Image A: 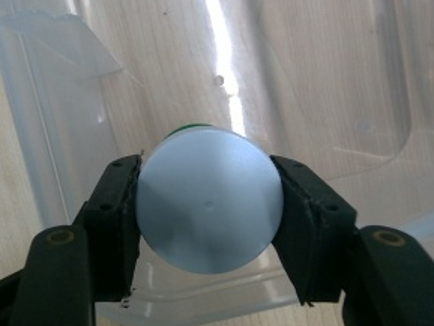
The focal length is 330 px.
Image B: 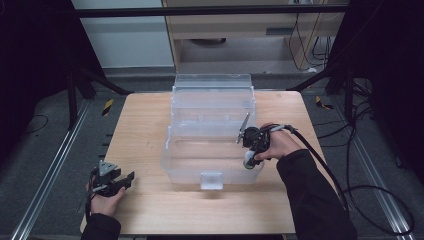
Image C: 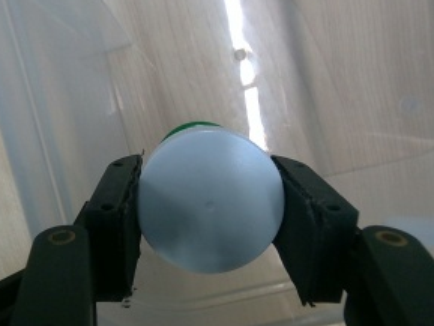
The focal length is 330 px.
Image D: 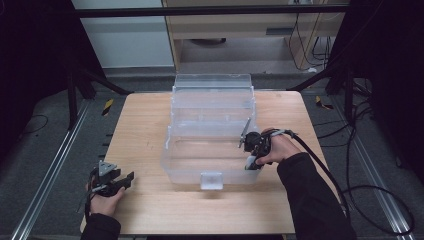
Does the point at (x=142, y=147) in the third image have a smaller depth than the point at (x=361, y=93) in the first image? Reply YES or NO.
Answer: YES
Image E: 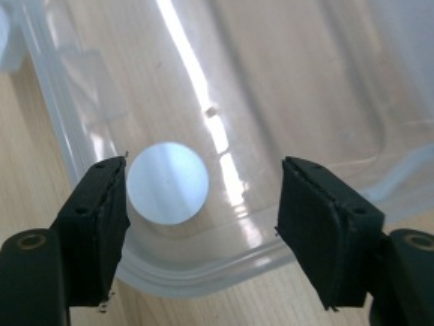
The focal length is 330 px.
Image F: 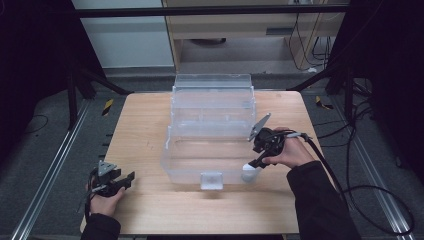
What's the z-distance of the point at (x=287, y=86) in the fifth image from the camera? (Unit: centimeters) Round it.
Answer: 23
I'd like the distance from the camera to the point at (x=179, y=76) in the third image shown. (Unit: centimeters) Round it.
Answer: 17
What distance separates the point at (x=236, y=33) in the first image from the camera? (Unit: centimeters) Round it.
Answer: 19
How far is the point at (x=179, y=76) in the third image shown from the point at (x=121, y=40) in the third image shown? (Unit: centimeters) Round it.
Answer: 4
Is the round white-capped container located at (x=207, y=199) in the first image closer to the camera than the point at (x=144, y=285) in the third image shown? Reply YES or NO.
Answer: YES
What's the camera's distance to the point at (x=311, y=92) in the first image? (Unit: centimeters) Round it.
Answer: 20
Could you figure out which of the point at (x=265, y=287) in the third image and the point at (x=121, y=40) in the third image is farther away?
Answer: point at (x=265, y=287) in the third image
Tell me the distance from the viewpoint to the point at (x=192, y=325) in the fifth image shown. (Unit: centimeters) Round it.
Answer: 20
